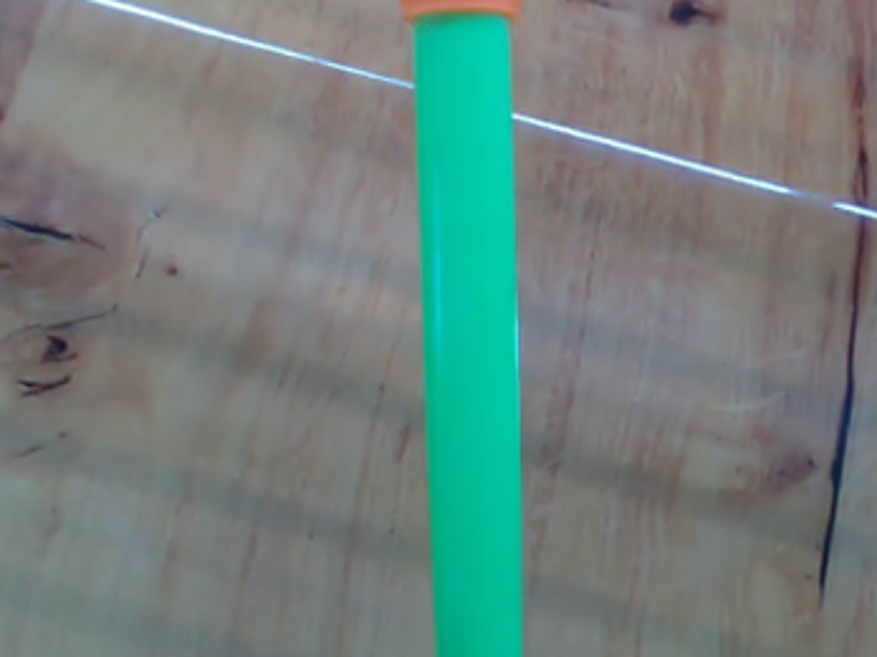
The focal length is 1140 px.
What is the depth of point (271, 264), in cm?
34.4
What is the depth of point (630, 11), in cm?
38.4
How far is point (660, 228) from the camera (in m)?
0.360
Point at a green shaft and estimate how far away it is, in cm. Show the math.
Pixel: (466, 41)
Edge pixels: (424, 376), (515, 373)
Size in the image = sqrt((515 - 424)^2 + (376 - 373)^2) = 91 px
Actual size ≈ 1.1 cm
Distance = focal length * actual size / size in the image = 1140 * 1.1 / 91 = 13.8 cm
